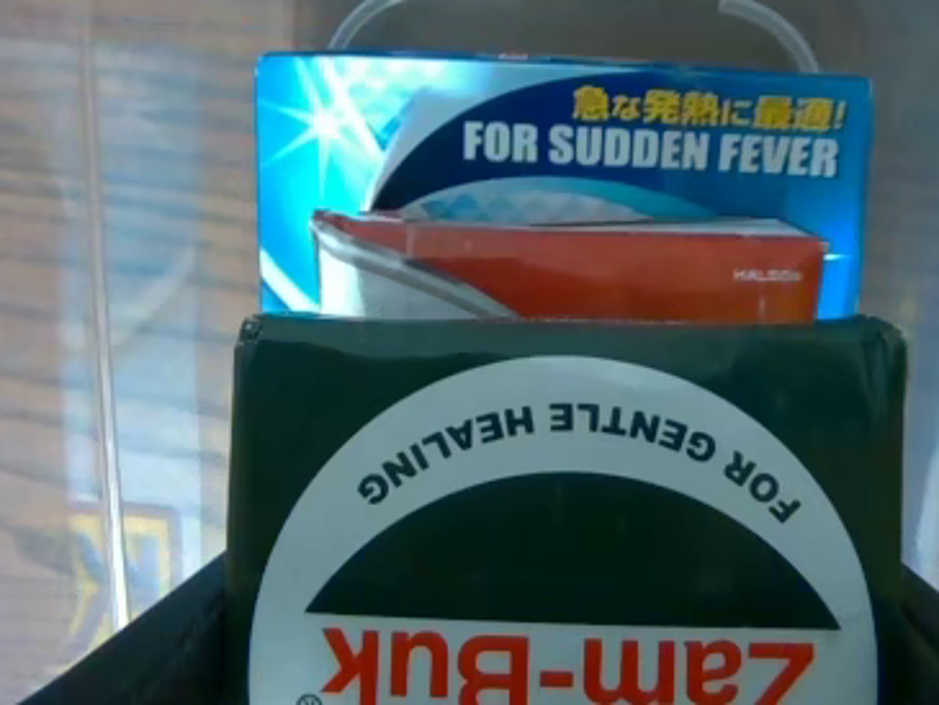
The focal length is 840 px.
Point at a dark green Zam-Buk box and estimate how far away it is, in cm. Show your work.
Pixel: (567, 572)
Endpoints: (231, 546), (897, 549)
Size in the image = sqrt((897 - 231)^2 + (549 - 546)^2) = 666 px
Real size: about 6.1 cm
Distance from the camera = focal length * real size / size in the image = 840 * 6.1 / 666 = 7.7 cm
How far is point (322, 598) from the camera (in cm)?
7.3
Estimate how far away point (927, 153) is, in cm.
16.9
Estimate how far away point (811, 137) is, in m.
0.136
